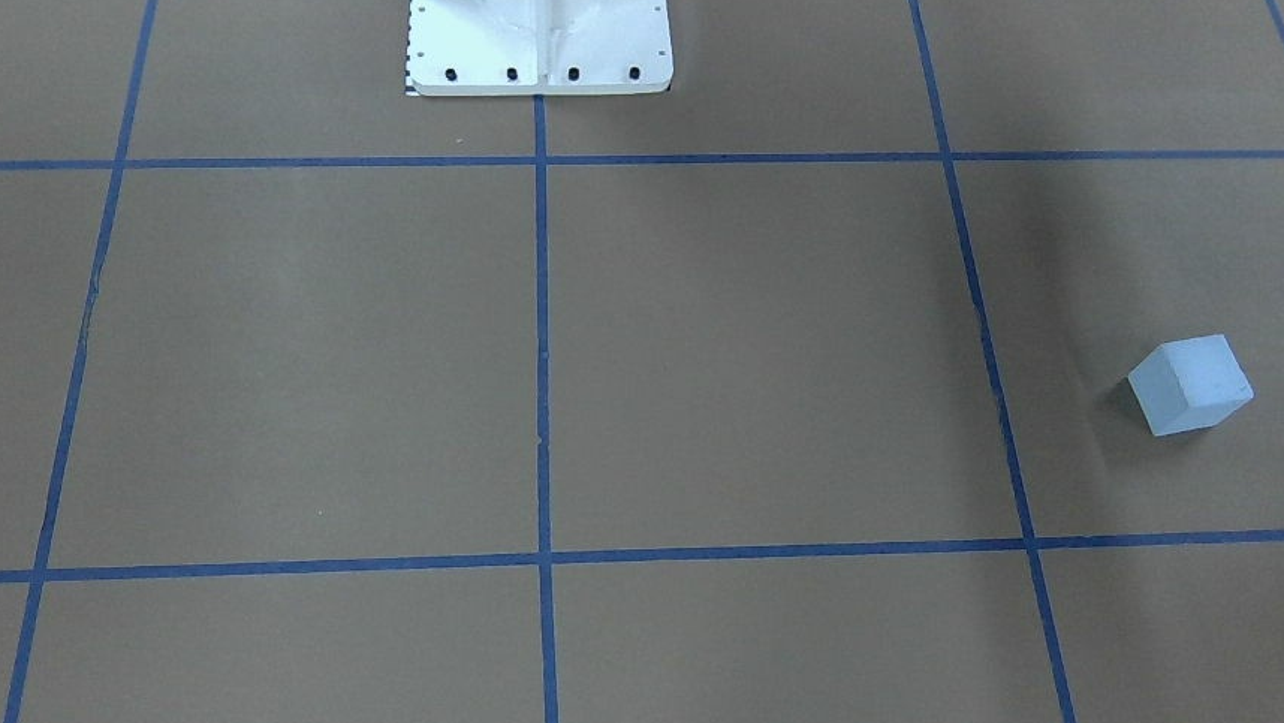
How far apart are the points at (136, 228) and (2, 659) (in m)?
0.389
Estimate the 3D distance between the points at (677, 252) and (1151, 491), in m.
0.464
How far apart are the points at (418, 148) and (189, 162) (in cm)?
21.3
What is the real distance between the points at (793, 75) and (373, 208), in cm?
44.9
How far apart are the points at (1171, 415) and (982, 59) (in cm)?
43.4
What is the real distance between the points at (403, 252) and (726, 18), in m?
0.430
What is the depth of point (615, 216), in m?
0.973
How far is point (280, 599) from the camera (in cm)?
81.1
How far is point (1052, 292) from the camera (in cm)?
96.5
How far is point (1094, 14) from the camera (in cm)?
111.7
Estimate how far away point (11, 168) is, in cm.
96.4
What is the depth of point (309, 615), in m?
0.808
